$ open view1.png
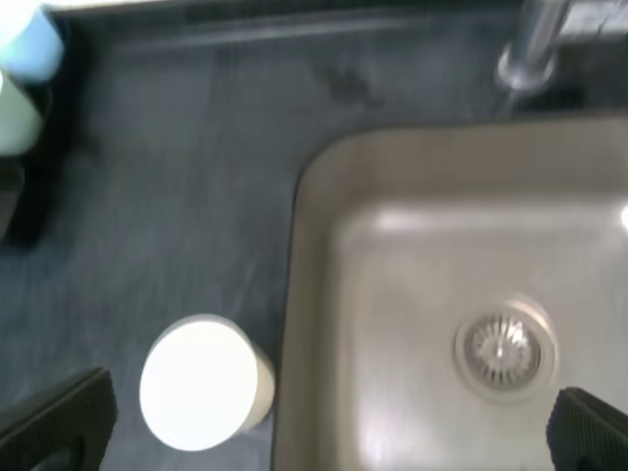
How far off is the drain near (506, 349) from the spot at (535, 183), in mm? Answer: 192
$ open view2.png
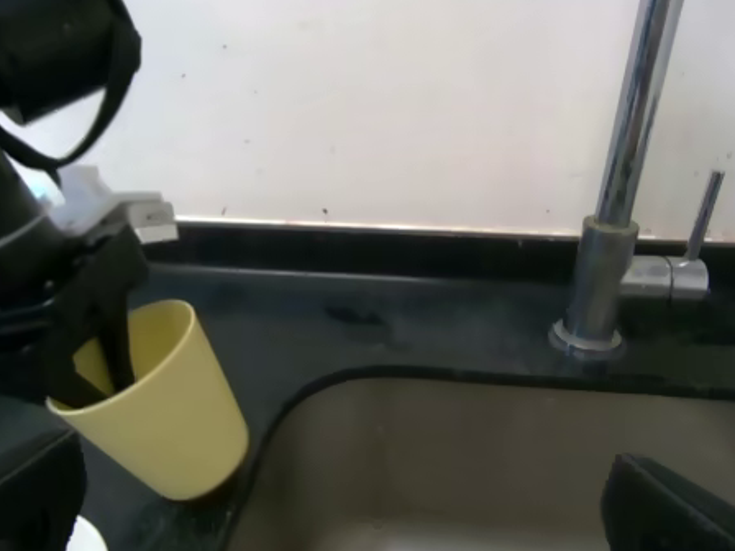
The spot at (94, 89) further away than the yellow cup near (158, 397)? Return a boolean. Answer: False
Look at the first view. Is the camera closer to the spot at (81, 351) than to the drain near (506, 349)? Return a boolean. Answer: True
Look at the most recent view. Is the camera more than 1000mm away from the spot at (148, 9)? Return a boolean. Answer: False
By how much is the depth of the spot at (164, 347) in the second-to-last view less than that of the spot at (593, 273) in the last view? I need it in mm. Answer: 93
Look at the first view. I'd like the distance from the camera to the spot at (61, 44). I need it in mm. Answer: 490
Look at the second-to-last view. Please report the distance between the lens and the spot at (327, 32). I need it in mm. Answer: 484
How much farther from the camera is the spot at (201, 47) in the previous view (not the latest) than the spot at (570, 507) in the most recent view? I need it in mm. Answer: 84
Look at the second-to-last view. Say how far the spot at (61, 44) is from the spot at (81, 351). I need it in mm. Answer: 325
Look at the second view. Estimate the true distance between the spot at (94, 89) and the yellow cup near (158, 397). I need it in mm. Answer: 131
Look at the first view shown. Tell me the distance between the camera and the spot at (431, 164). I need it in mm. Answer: 484
